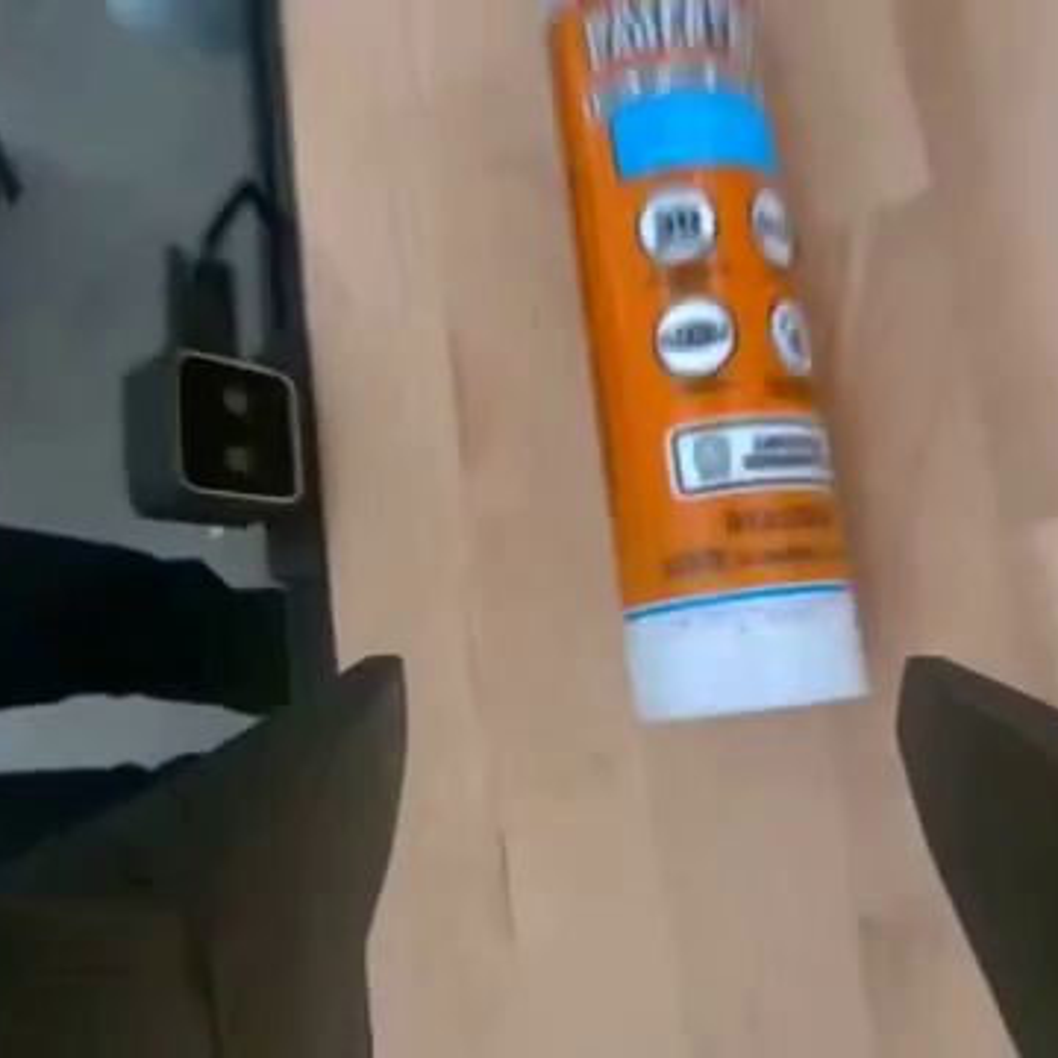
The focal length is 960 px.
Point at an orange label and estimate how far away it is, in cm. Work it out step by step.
Location: (715, 451)
Edges: (589, 308), (790, 281)
Apparent size = √((790 − 589)² + (308 − 281)²) = 203 px
Actual size ≈ 4.2 cm
Depth = focal length × actual size ÷ apparent size = 960 × 4.2 ÷ 203 = 19.9 cm
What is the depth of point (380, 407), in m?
0.297
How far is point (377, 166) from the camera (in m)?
0.304
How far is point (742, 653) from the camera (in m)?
0.180
